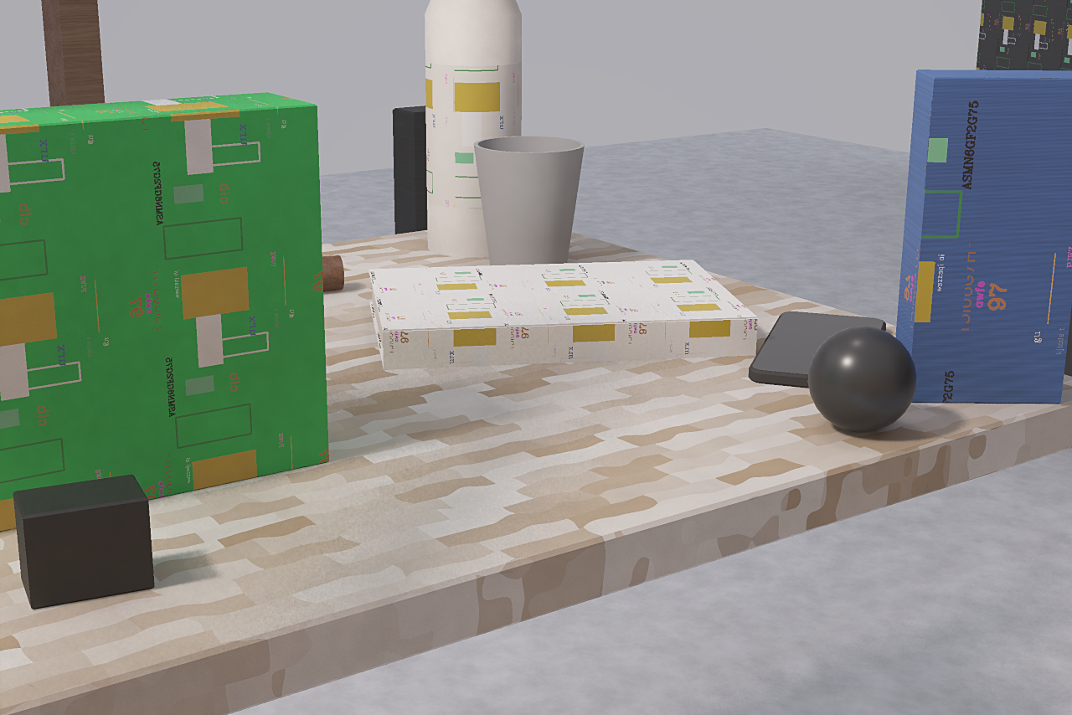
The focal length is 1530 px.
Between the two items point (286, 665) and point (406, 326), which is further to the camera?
point (406, 326)

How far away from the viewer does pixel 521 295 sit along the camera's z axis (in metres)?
1.001

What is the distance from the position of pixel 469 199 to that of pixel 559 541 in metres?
0.564

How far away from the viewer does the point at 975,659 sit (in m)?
2.154

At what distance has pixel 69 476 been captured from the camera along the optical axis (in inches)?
27.40

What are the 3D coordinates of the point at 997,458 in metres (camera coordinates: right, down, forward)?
(0.255, 0.056, 0.845)

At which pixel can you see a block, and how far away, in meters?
(84,540), 0.611 meters

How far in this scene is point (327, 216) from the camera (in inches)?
200.87

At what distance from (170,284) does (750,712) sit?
147.1cm

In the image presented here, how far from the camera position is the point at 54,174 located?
0.659 metres

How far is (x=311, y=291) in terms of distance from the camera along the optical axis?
74.2 centimetres

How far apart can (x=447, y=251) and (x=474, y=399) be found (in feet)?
1.202

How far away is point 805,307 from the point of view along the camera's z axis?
107.3 cm

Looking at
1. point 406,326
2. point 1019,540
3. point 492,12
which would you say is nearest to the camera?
point 406,326

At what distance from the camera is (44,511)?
0.604 m

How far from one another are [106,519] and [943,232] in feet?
1.562

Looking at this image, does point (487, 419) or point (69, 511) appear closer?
point (69, 511)

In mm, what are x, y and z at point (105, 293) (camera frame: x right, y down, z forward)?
(-192, -29, 685)

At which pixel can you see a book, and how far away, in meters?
[555, 314], 0.955 meters
